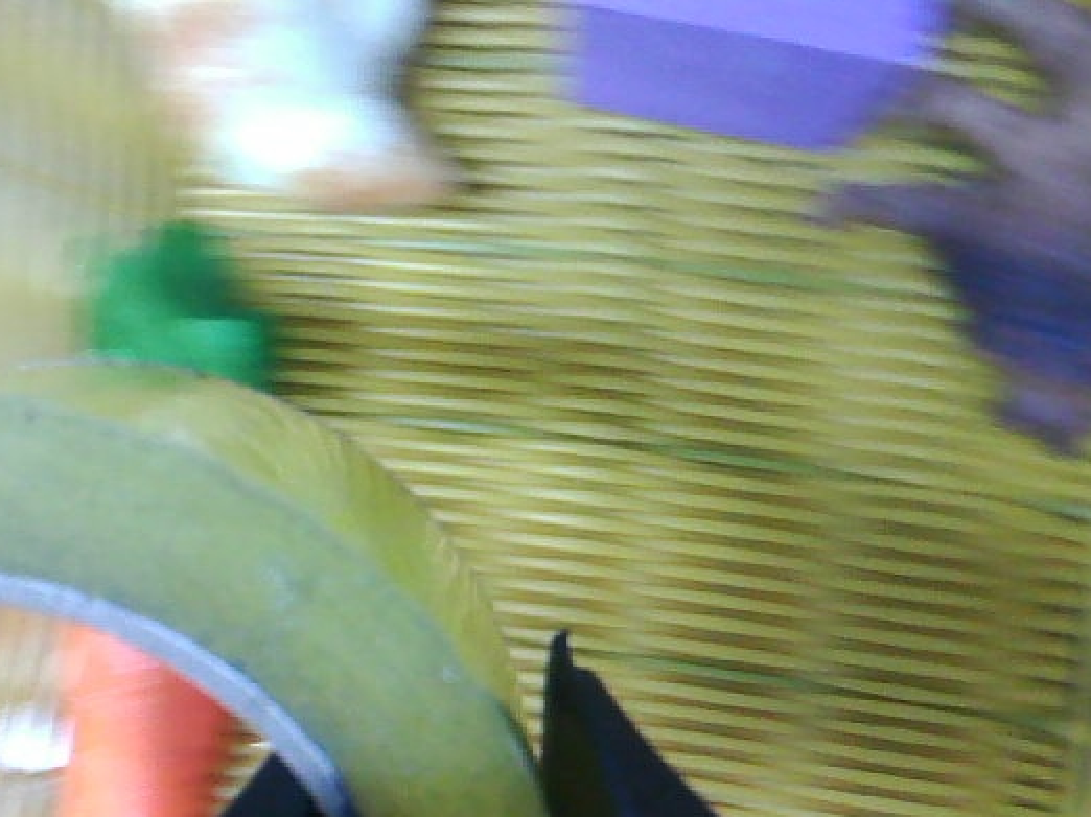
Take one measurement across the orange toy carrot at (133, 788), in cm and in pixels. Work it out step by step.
Real size ≈ 3.2 cm
Edges: (63, 786), (213, 791)
Apparent size = √((213 − 63)² + (791 − 786)²) = 150 px
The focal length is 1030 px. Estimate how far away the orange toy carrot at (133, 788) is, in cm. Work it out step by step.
Depth = focal length × real size / apparent size = 1030 × 3.2 / 150 = 22.0 cm
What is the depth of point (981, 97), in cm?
21.0
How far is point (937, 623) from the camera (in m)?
0.234
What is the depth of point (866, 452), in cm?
23.8
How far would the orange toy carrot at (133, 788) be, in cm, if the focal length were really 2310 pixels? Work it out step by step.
Depth = focal length × real size / apparent size = 2310 × 3.2 / 150 = 49.3 cm
